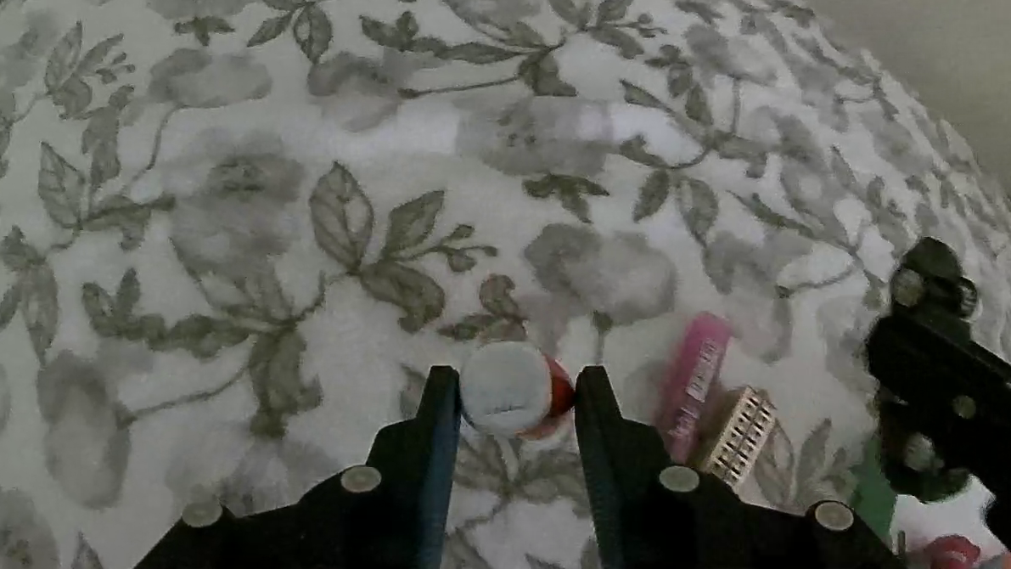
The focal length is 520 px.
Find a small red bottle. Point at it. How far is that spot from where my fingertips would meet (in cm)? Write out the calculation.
Where the fingertips would meet: at (511, 384), depth ~ 13.1 cm
Small red bottle: at (511, 402), depth ~ 11.0 cm
Forward = object depth - fingertip depth = 11.0 - 13.1 = -2.1 cm
Right of the fingertips ~ 0.0 cm
Down from the fingertips ~ -0.1 cm
Total distance = sqrt(forward**2 + right**2 + down**2) = sqrt((-2.1)**2 + 0.0**2 + (-0.1)**2) = 2.1 cm
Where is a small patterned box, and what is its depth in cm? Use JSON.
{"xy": [744, 430], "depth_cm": 18.9}
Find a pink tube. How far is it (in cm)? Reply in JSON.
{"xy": [698, 375], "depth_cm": 19.8}
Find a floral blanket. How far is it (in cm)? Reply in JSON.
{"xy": [261, 142], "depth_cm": 20.1}
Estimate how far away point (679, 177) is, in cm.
24.0
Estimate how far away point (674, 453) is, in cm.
18.3
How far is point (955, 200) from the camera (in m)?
0.315
